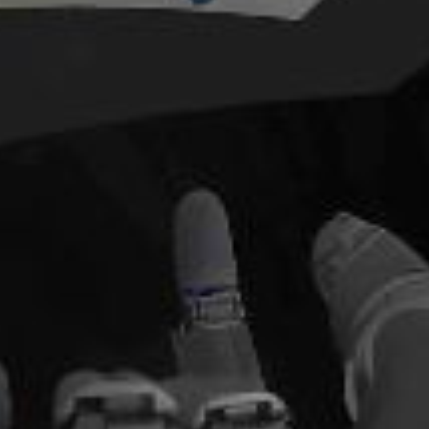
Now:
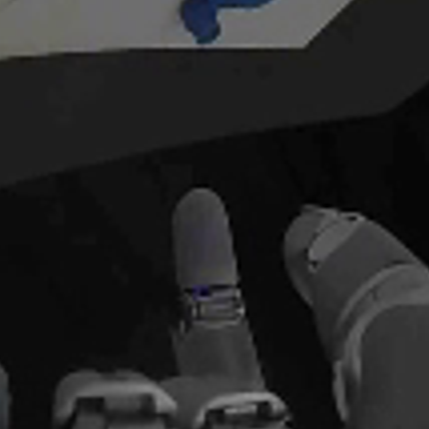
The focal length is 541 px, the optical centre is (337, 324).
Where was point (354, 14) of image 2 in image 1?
out of view
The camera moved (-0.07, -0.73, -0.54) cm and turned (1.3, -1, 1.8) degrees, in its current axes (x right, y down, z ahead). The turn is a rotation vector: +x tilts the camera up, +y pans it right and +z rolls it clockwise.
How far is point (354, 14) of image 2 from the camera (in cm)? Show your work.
Match in image 1: out of view, so can't triangulate
Depth by eye ≈ 44.5 cm
